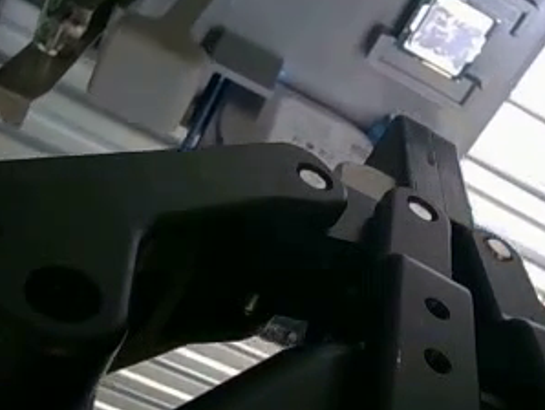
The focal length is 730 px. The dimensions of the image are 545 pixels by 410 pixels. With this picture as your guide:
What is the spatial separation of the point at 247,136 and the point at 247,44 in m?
0.061

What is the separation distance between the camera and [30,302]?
0.241 ft

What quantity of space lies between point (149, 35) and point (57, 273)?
156mm

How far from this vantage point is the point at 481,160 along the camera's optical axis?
382 millimetres

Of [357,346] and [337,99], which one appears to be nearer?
[357,346]

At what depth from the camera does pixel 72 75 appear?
0.392 metres

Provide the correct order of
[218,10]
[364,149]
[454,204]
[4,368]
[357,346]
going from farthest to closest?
1. [364,149]
2. [218,10]
3. [454,204]
4. [357,346]
5. [4,368]

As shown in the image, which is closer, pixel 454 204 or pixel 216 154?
pixel 216 154

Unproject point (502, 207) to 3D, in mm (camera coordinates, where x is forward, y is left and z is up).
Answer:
(397, -130, -2)

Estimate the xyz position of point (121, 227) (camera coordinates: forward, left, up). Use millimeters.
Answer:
(85, 17, -2)

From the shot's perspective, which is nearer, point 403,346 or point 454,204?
point 403,346

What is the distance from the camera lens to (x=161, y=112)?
0.758 ft

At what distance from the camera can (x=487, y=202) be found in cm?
39.6

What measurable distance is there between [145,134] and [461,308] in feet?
1.083

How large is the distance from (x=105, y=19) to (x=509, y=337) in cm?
27.0

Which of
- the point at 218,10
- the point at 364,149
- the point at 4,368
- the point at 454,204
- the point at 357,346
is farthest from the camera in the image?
the point at 364,149

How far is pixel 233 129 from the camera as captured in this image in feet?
1.036

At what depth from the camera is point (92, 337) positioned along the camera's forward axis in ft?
0.232

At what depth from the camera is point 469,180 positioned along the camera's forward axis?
391 mm

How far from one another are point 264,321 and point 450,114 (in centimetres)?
27.5

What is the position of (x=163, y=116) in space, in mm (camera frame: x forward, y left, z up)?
(232, 33, 28)

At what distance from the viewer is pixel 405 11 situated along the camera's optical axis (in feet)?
1.100
